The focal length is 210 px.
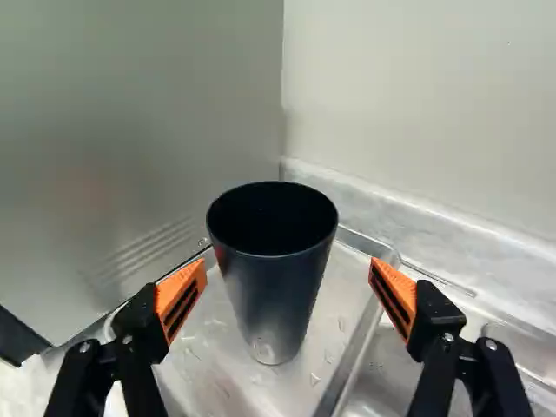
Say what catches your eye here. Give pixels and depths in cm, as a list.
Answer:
- microwave (131, 147): 17.7 cm
- dark cup (275, 299): 13.6 cm
- tray (355, 352): 21.3 cm

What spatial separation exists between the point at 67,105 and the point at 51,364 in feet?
0.834

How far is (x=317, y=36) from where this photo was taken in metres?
0.302

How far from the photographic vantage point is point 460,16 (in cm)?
21.3

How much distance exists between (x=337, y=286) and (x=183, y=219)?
0.219 meters

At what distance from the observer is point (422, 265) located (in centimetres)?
33.0

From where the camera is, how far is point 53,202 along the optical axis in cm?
14.9

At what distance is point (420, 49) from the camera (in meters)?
0.244

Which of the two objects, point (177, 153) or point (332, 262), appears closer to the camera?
point (177, 153)

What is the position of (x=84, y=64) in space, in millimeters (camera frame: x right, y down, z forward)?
(-134, -103, 133)

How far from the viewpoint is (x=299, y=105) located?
1.207 ft

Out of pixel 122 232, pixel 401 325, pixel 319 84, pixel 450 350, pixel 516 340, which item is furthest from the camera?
pixel 319 84

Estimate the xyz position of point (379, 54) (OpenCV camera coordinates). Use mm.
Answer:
(121, -216, 270)

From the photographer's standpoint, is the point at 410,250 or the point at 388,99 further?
the point at 410,250

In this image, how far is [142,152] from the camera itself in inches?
7.30

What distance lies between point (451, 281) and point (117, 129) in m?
0.438

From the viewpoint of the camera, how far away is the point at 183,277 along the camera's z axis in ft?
0.488

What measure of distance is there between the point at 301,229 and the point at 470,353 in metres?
0.128
